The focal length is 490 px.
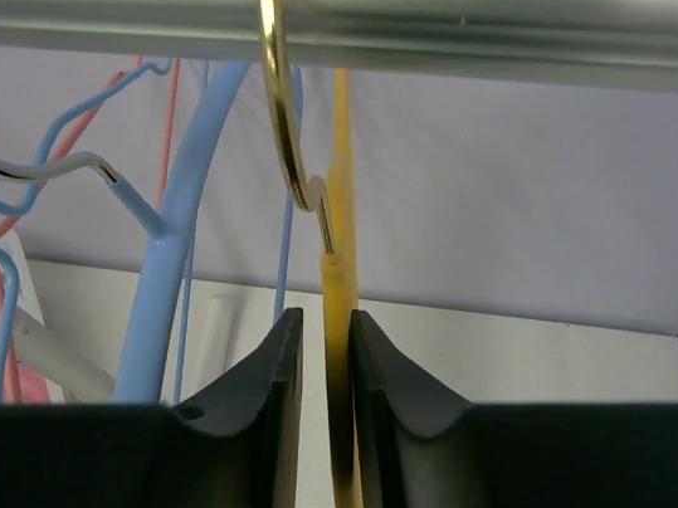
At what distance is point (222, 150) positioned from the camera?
1.409 ft

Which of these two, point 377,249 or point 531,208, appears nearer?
point 531,208

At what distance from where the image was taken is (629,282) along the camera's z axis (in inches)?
19.36

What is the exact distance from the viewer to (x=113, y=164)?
0.475m

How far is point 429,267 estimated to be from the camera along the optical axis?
21.10 inches

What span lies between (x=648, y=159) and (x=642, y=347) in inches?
11.53

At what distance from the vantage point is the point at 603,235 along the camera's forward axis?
0.437 metres

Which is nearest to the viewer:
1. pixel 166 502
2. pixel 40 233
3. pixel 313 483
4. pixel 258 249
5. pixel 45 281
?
pixel 166 502

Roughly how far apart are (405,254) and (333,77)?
23.3 cm

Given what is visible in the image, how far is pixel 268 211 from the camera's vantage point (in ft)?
1.646

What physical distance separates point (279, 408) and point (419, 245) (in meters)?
0.438

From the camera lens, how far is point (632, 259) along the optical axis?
0.458 m

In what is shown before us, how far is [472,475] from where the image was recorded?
0.032 m

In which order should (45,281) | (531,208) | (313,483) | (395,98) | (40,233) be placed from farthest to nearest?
1. (45,281)
2. (40,233)
3. (313,483)
4. (531,208)
5. (395,98)

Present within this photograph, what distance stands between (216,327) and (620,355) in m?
0.471

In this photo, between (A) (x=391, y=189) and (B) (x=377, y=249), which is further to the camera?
(B) (x=377, y=249)

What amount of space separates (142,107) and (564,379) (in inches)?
19.97

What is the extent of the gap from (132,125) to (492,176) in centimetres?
30.6

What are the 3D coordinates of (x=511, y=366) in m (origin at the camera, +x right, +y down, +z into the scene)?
(0.196, 0.128, 0.560)

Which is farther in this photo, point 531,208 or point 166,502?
point 531,208

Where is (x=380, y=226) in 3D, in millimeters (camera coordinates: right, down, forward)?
(41, -27, 488)

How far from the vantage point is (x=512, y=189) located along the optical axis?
1.329 feet

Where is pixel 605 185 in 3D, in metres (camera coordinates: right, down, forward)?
(0.207, -0.053, 0.382)
